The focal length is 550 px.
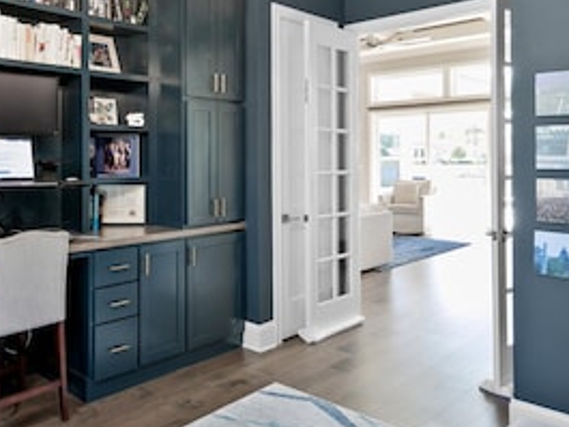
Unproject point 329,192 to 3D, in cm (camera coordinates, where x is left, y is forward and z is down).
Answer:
(-29, 443, -19)

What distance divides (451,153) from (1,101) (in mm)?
8690

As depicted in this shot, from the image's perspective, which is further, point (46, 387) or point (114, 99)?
point (114, 99)

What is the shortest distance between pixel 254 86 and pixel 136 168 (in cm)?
101

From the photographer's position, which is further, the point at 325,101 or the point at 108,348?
the point at 325,101

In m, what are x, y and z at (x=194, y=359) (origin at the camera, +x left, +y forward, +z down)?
(0.62, 3.61, 0.92)

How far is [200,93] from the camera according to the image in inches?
139

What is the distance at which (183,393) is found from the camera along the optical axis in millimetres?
3160

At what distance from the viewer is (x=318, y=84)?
422 cm

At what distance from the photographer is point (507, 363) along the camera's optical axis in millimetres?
3563

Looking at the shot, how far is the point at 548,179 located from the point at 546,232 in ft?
0.83

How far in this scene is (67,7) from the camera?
9.72 feet

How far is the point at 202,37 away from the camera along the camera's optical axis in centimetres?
353

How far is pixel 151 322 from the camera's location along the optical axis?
325 centimetres

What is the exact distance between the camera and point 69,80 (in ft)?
10.3

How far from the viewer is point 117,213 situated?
3.55 m

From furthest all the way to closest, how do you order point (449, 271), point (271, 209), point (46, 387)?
point (449, 271), point (271, 209), point (46, 387)

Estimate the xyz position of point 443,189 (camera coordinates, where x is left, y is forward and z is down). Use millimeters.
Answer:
(-2578, 10263, -481)

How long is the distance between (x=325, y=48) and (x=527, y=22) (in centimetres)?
172

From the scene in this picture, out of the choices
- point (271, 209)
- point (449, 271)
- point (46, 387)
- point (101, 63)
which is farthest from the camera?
point (449, 271)

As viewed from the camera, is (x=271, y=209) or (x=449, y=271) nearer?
(x=271, y=209)

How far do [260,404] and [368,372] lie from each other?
890mm

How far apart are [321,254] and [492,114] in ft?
5.40
